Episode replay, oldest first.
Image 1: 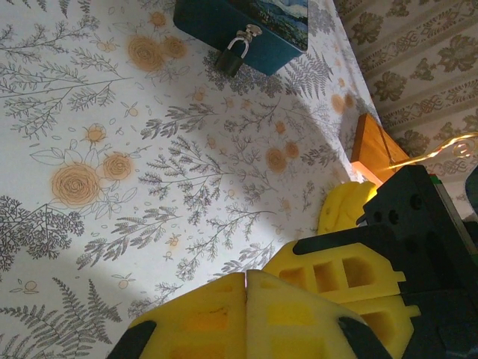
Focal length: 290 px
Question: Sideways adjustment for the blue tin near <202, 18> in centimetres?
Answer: 5.1 cm to the left, approximately.

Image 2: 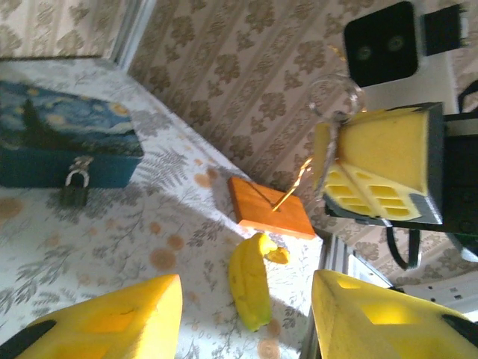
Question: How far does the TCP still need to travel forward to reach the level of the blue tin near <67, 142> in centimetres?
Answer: About 28.7 cm, forward only.

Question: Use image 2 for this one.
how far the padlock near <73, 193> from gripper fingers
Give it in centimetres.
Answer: It measures 37.3 cm.

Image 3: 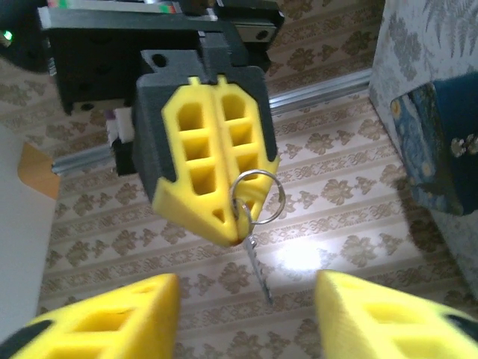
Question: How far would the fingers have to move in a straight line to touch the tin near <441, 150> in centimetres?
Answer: Around 37.6 cm to the tin near <441, 150>.

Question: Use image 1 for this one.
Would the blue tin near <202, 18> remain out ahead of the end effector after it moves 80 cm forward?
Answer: No

